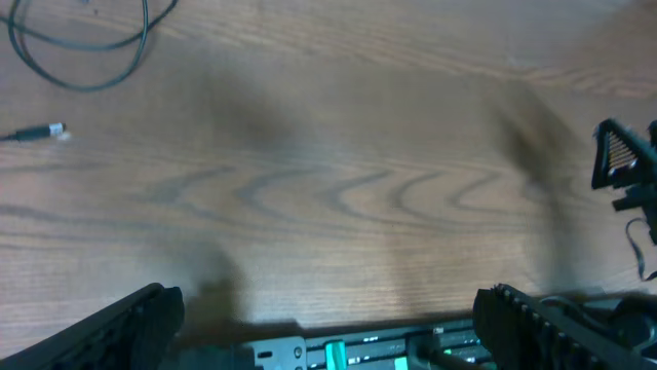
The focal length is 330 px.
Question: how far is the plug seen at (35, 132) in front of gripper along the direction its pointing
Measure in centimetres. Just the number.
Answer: 28.1

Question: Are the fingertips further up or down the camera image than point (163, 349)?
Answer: up

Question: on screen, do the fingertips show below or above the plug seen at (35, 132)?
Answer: below

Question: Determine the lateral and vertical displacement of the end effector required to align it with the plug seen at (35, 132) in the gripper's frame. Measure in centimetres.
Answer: left 32.6, then down 3.5

